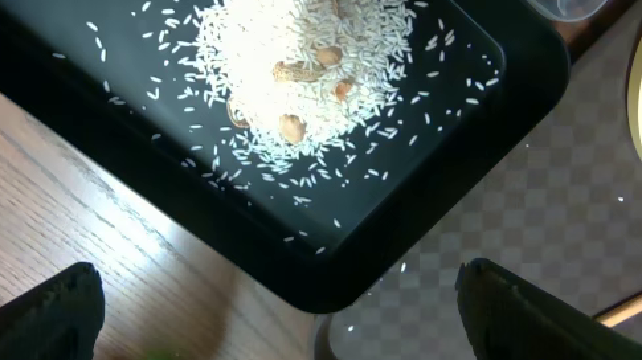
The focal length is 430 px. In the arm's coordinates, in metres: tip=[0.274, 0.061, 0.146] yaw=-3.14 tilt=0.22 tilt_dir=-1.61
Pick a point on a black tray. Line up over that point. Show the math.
Black tray: pixel (1, 4)
Spot straight below the gripper: (273, 127)
Error right in the image ≈ -0.147 m
Error up in the image ≈ 0.066 m
Image right, in the arm's axes = (cos(yaw), sin(yaw)) = (cos(-3.14), sin(-3.14)) = (-1.000, -0.002)
Image up, in the arm's axes = (-sin(yaw), cos(yaw)) = (0.002, -1.000)
Move = error right · image right + error up · image up = -0.147 · (-1.000, -0.002) + 0.066 · (0.002, -1.000) = (0.147, -0.066) m
Target = tip + move = (0.274, 0.061) + (0.147, -0.066) = (0.421, -0.005) m
Length of the move = √(0.147² + (-0.066)²) = 0.161 m
Lined up before moving (within 0.02 m)? 0.161 ≥ 0.02, so no
